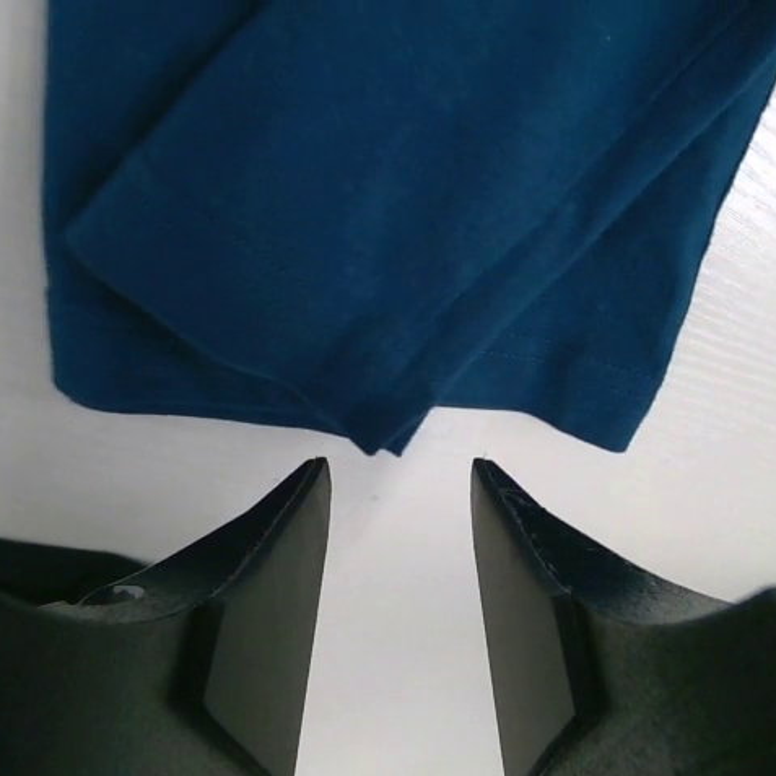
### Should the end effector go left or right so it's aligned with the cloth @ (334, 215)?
Left

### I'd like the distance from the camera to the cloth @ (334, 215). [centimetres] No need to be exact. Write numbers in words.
Thirteen centimetres

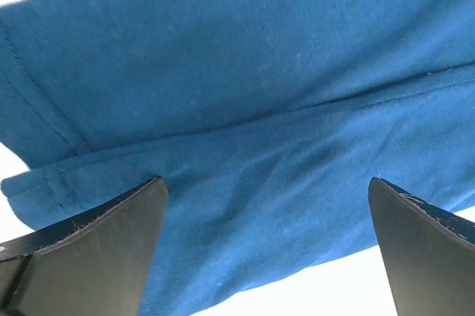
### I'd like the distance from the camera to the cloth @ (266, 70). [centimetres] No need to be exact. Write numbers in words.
Fifteen centimetres

